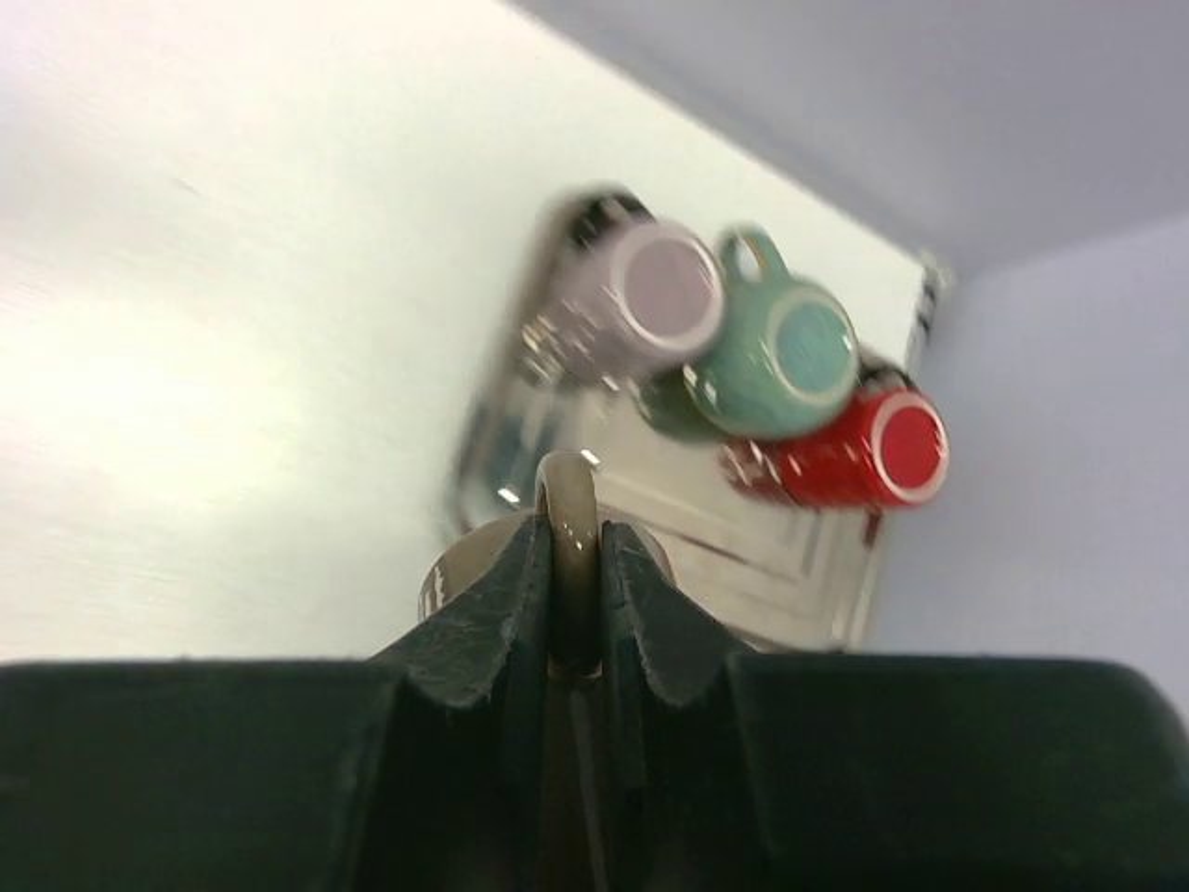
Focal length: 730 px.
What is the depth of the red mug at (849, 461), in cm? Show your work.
Real size ≈ 12.5 cm
Opposite edges: (777, 497), (938, 418)
Apparent size = √((938 − 777)² + (497 − 418)²) = 179 px
Distance = focal length × real size / apparent size = 730 × 12.5 / 179 = 51.0 cm
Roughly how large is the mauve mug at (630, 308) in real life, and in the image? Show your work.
Real size ≈ 11.3 cm
Opposite edges: (561, 361), (708, 250)
Apparent size = √((708 − 561)² + (361 − 250)²) = 184 px
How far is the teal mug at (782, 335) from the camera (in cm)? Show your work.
Real size ≈ 10.6 cm
Opposite edges: (754, 438), (798, 277)
Apparent size = √((798 − 754)² + (438 − 277)²) = 167 px
Distance = focal length × real size / apparent size = 730 × 10.6 / 167 = 46.3 cm
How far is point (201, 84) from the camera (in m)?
0.40
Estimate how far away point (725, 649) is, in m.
0.08
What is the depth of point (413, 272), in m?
0.44
